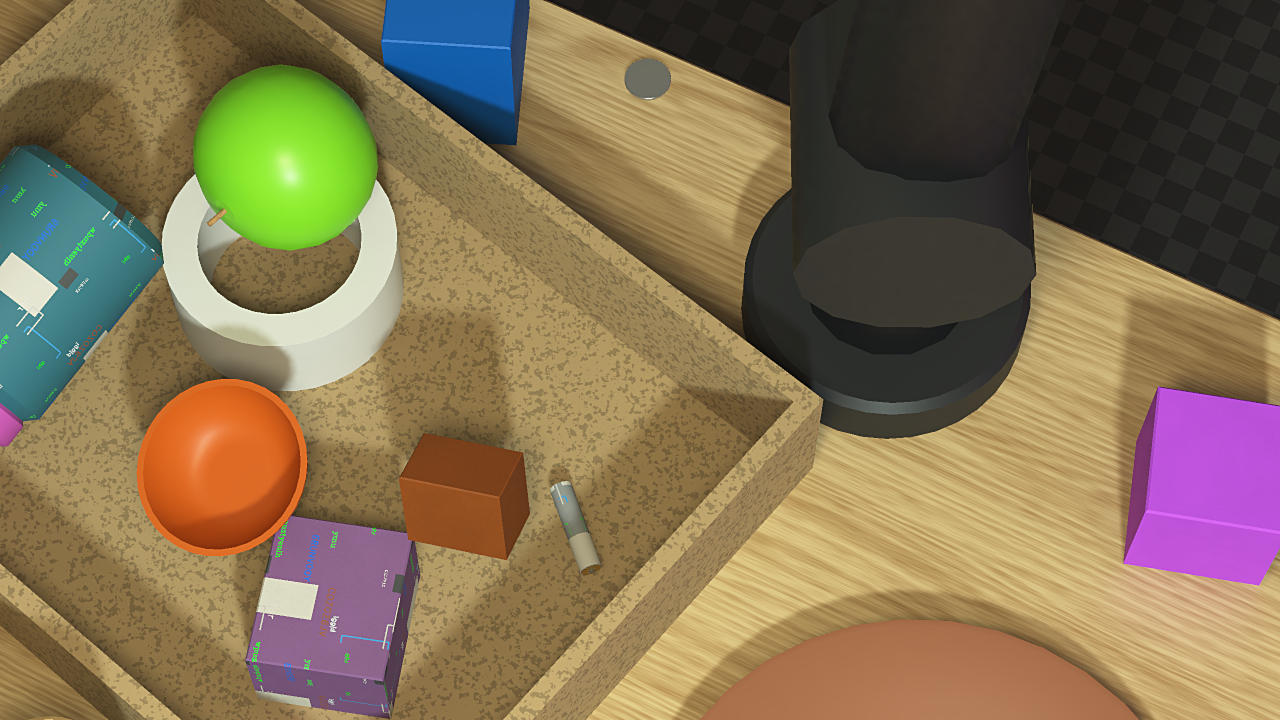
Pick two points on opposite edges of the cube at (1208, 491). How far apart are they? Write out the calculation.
Real size ≈ 8.4 cm
Edge pixels: (1195, 574), (1223, 397)
Size in pixels = √((1223 - 1195)² + (574 - 397)²) = 179 px
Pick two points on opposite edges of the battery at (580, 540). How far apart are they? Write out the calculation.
Real size ≈ 4.6 cm
Edge pixels: (559, 483), (592, 573)
Size in pixels = √((592 - 559)² + (573 - 483)²) = 96 px
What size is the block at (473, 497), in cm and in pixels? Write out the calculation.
Real size ≈ 5.9 cm
Edge pixels: (400, 483), (529, 509)
Size in pixels = √((529 - 400)² + (509 - 483)²) = 132 px
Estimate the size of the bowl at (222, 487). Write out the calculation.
Real size ≈ 7.8 cm
Edge pixels: (222, 379), (222, 555)
Size in pixels = 555 - 379 = 176 px
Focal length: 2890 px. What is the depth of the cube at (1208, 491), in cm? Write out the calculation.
Distance = focal length · real size / size in pixels = 2890 · 8.4 / 179 = 135.6 cm
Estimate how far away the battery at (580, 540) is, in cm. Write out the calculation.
Distance = focal length · real size / size in pixels = 2890 · 4.6 / 96 = 138.5 cm
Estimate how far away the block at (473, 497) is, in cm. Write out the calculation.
Distance = focal length · real size / size in pixels = 2890 · 5.9 / 132 = 129.2 cm
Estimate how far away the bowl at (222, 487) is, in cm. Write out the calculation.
Distance = focal length · real size / size in pixels = 2890 · 7.8 / 176 = 128.1 cm
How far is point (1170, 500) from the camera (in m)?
1.27
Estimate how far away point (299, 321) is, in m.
1.32
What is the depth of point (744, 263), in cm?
139.2
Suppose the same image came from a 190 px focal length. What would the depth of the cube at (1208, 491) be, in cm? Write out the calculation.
Distance = focal length · real size / size in pixels = 190 · 8.4 / 179 = 8.9 cm
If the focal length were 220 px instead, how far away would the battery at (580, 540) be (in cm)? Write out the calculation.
Distance = focal length · real size / size in pixels = 220 · 4.6 / 96 = 10.5 cm
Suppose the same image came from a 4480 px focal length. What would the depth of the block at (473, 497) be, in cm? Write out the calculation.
Distance = focal length · real size / size in pixels = 4480 · 5.9 / 132 = 200.2 cm
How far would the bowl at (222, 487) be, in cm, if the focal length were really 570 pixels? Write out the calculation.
Distance = focal length · real size / size in pixels = 570 · 7.8 / 176 = 25.3 cm
